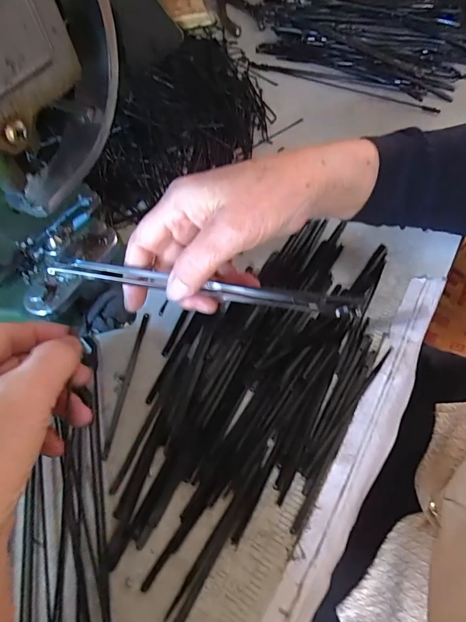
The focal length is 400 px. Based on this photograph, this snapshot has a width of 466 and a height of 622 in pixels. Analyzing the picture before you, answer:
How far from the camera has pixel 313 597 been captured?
196 millimetres

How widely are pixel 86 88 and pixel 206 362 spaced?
0.175m

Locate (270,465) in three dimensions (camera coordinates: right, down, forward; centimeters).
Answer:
(2.2, 8.9, 22.9)

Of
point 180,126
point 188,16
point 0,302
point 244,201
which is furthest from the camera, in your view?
point 188,16

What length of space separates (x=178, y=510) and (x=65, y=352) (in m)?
0.106

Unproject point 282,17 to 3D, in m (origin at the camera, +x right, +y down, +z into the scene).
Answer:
(0.057, -0.332, 0.452)

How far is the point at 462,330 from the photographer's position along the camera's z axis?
632 mm

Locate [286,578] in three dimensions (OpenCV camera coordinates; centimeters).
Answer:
(2.7, 13.5, 20.2)

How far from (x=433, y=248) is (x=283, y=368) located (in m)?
0.151

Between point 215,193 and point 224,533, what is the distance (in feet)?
0.604

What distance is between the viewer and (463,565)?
0.616ft

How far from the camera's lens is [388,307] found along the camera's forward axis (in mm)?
277

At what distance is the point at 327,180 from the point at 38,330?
0.598 feet

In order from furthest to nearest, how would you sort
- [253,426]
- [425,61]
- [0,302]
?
[425,61], [0,302], [253,426]

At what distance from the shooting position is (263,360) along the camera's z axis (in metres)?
0.256

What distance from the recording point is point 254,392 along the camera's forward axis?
0.822 ft

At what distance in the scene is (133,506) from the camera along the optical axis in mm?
223

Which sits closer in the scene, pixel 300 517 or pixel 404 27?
pixel 300 517

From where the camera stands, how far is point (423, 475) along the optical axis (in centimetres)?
29.7

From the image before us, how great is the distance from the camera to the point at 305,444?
0.769 ft

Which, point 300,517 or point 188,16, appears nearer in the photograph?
point 300,517

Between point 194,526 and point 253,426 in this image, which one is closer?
point 194,526

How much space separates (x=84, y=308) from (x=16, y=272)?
5.4 centimetres
